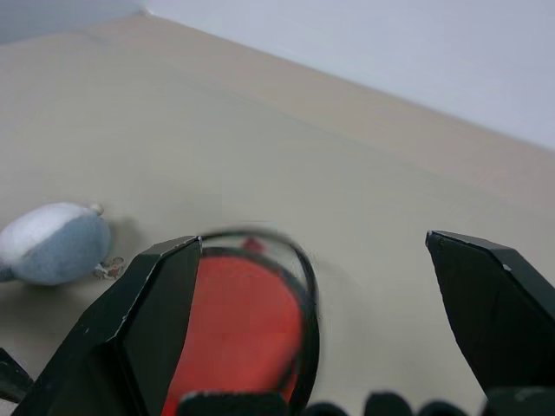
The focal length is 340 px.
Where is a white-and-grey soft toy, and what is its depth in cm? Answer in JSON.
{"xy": [55, 244], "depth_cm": 23.2}
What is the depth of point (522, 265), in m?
0.071
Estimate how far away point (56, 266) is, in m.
0.233
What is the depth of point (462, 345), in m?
0.084
